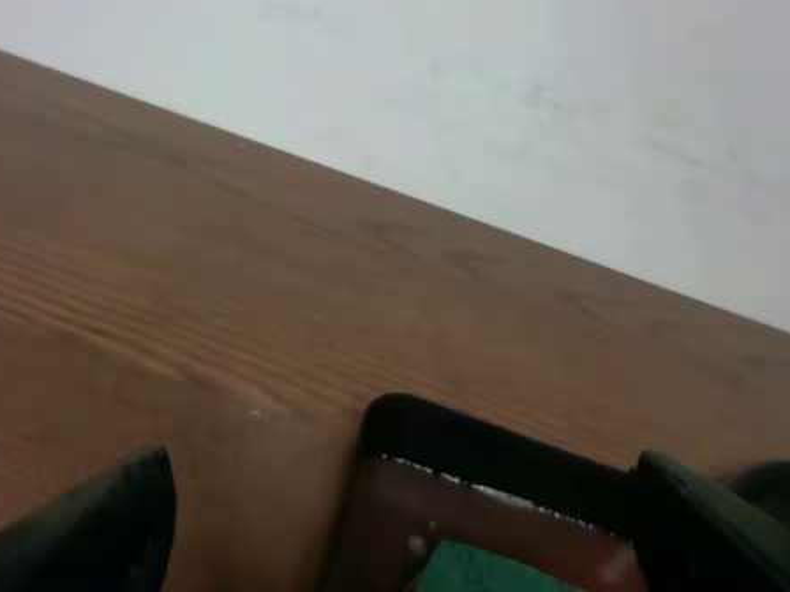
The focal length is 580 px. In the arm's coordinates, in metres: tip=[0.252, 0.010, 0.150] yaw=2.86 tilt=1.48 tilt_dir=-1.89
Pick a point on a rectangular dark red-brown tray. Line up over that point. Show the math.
Rectangular dark red-brown tray: at (540, 488)
Going straight down, the gripper lands: below the image
Error right in the image ≈ 0.133 m
Error up in the image ≈ 0.142 m
Image right, in the arm's axes = (cos(yaw), sin(yaw)) = (cos(2.86), sin(2.86)) = (-0.961, 0.278)
Image up, in the arm's axes = (-sin(yaw), cos(yaw)) = (-0.278, -0.961)
Move = error right × image right + error up × image up = 0.133 × (-0.961, 0.278) + 0.142 × (-0.278, -0.961) = (-0.167, -0.099) m
Target = tip + move = (0.252, 0.010) + (-0.167, -0.099) = (0.085, -0.089) m
Distance to move = √((-0.167)² + (-0.099)²) = 0.194 m
Lined up to begin with (within 0.02 m)? 0.194 ≥ 0.02, so no
